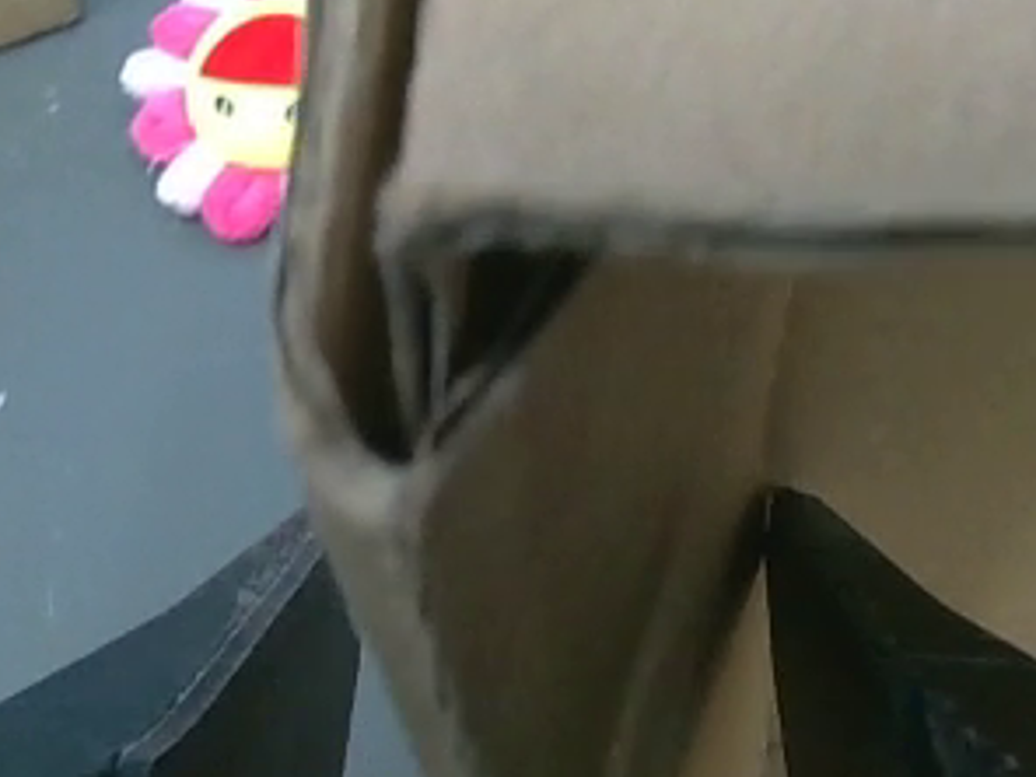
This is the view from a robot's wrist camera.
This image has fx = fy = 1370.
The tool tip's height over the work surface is 0.076 m.
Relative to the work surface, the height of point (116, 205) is 0.000 m.
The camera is 0.207 m above the work surface.
